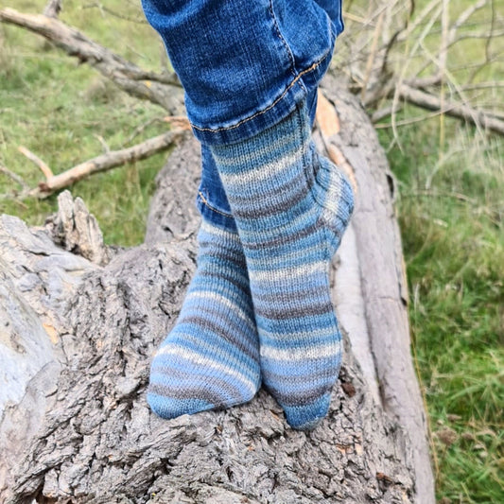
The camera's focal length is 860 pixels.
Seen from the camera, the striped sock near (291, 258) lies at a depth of seventy-four centimetres.
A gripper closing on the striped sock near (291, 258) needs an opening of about eight centimetres.
